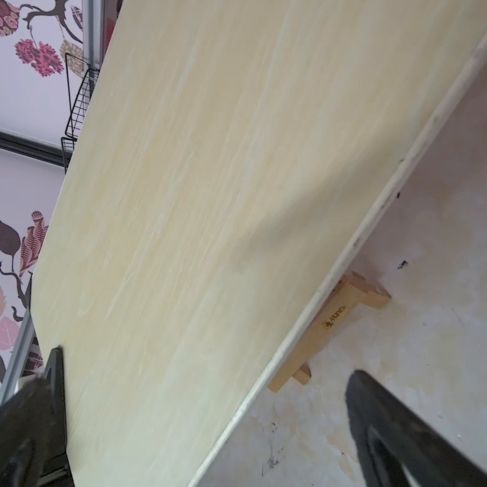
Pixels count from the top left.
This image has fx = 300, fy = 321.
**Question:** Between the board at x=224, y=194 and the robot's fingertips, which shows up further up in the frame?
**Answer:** The board at x=224, y=194 is further up in the frame.

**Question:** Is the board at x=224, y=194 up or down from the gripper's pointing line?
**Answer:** Move the gripper up.

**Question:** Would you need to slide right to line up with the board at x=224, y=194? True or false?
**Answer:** true

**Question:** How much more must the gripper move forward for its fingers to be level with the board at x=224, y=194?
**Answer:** Around 8.2cm forward.

